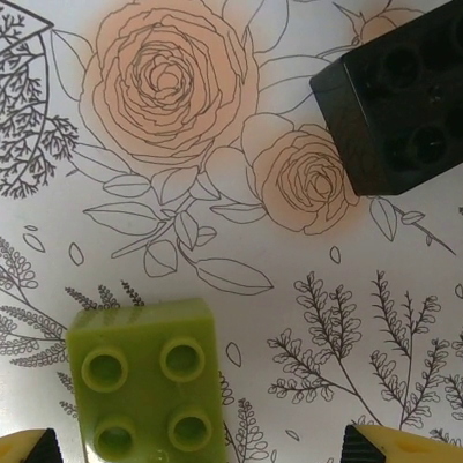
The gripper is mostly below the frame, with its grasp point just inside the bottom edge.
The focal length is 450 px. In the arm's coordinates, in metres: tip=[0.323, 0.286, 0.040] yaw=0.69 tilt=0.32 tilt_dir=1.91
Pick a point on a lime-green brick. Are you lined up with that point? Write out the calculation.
Lime-green brick: pixel (149, 404)
Going straight down, the gripper lands at: (200, 437)
Offset right in the image ~ -0.011 m
Offset up in the image ~ 0.008 m
Image right, in the arm's axes = (cos(yaw), sin(yaw)) = (cos(0.69), sin(0.69)) = (0.771, 0.637)
Image up, in the arm's axes = (-sin(yaw), cos(yaw)) = (-0.637, 0.771)
Move = offset right * image right + offset up * image up = -0.011 * (0.771, 0.637) + 0.008 * (-0.637, 0.771) = (-0.014, -0.001) m
Goal = tip + move = (0.323, 0.286) + (-0.014, -0.001) = (0.309, 0.285) m
Distance to move = sqrt((-0.014)**2 + (-0.001)**2) = 0.014 m
Lined up (within 0.02 m)? 0.014 < 0.02, so yes
